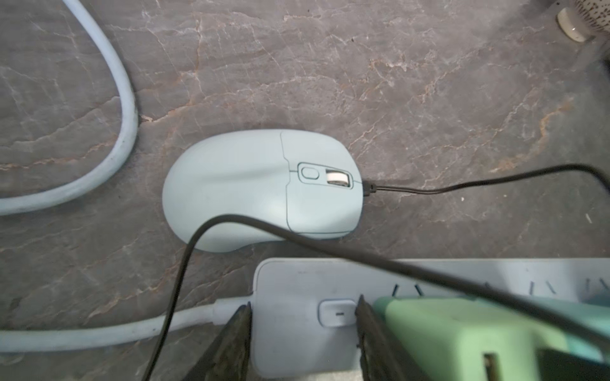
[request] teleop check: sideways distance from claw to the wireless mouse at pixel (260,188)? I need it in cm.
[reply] 1.9 centimetres left.
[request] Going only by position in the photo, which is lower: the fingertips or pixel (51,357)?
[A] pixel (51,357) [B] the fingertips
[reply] A
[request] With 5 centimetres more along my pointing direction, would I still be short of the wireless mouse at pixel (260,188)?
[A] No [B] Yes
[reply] A
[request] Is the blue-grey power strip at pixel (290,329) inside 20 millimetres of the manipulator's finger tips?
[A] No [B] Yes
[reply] B
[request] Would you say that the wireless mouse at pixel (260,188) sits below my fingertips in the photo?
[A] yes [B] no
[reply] B
